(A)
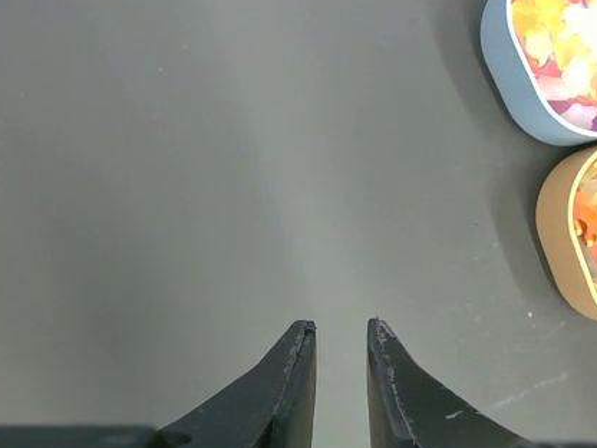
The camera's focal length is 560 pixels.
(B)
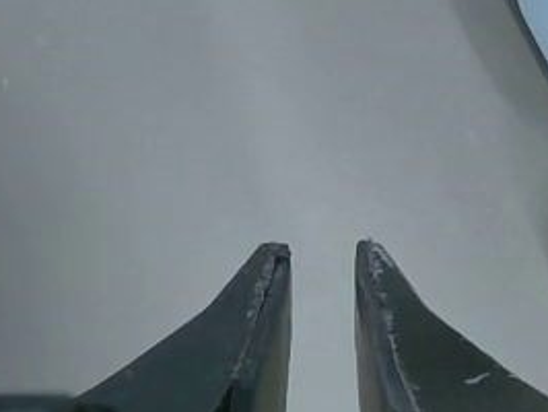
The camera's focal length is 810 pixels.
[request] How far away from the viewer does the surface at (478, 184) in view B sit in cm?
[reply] 28.4
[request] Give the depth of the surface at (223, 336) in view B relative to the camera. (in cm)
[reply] 10.0
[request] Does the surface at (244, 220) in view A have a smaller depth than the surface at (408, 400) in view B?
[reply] no
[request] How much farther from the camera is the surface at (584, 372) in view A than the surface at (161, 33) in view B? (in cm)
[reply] 5.1
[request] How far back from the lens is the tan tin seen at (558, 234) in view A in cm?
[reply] 28.3
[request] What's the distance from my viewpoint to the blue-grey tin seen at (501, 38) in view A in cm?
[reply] 28.1
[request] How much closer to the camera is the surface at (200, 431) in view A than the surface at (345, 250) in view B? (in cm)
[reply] 20.5
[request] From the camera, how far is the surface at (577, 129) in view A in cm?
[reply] 27.1
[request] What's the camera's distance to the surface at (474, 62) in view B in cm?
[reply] 27.6
